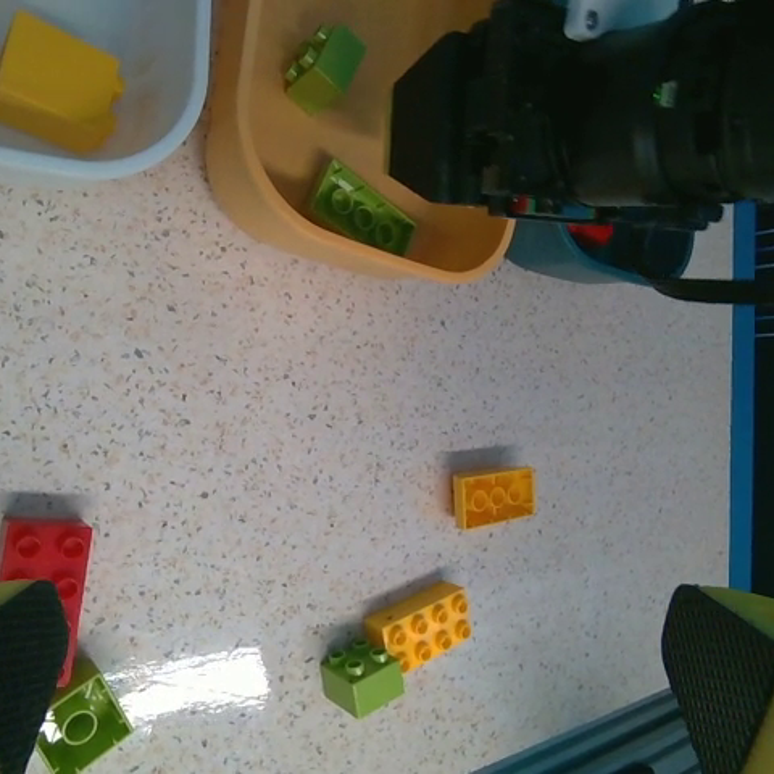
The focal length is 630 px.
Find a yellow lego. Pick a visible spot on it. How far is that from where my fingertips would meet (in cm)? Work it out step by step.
Where the fingertips would meet: at (363, 616), depth ≈ 9.3 cm
Yellow lego: at (421, 628), depth ≈ 35.4 cm
Forward = object depth - fingertip depth = 35.4 - 9.3 = 26.1 cm
Right of the fingertips ≈ 3.7 cm
Down from the fingertips ≈ 10.3 cm
Distance = sqrt(forward^2 + right^2 + down^2) = sqrt(26.1^2 + 3.7^2 + 10.3^2) = 28.3 cm
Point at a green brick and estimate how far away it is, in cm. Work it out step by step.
Position in the image: (363, 681)
Opposite edges: (326, 695), (395, 661)
Size in pixels = sqrt((395 - 326)^2 + (695 - 661)^2) = 77 px
Real size ≈ 4.2 cm
Depth = focal length * real size / size in pixels = 630 * 4.2 / 77 = 34.4 cm
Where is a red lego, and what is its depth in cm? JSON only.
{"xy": [41, 549], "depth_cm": 24.2}
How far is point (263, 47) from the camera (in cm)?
31.9
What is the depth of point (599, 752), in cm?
48.4
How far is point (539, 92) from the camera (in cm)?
20.7
